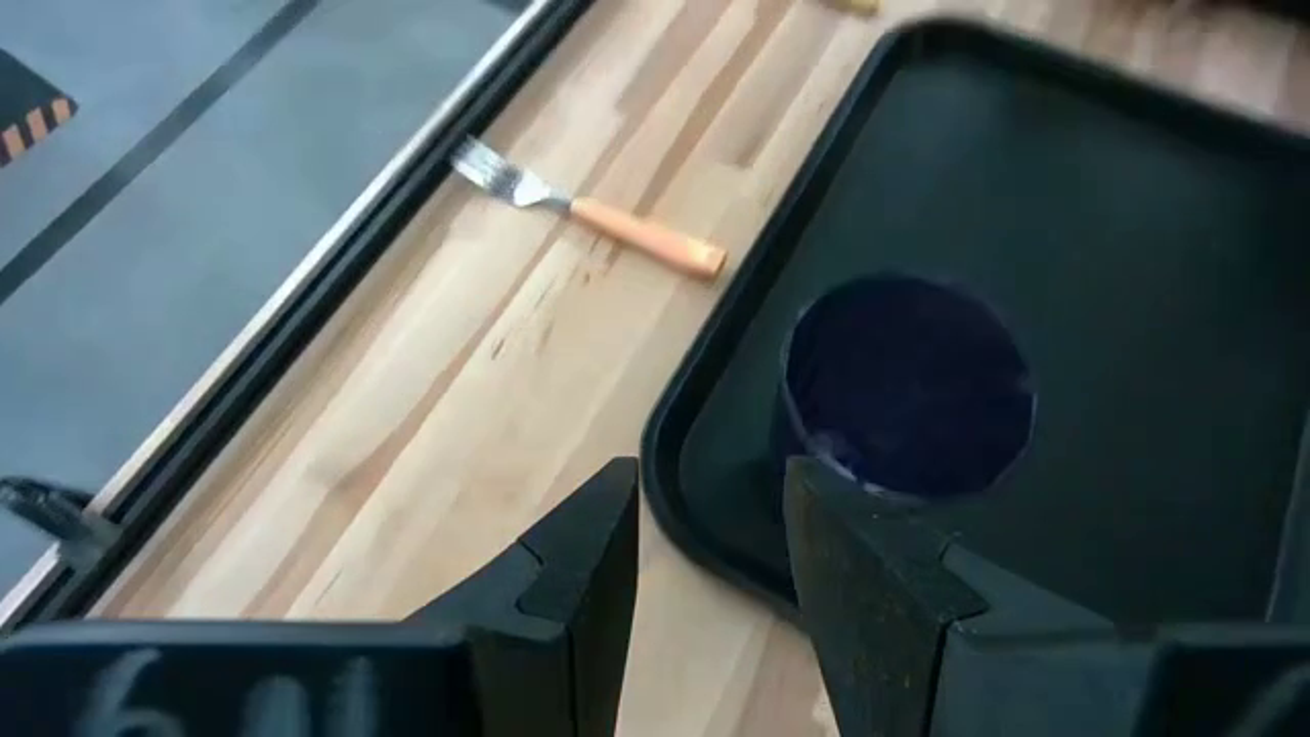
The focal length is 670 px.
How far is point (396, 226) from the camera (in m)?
0.446
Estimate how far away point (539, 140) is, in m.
0.481
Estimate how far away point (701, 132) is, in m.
0.484
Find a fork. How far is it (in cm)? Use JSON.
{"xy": [512, 183], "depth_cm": 46.4}
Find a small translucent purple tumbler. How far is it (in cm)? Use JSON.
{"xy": [907, 400], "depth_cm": 27.0}
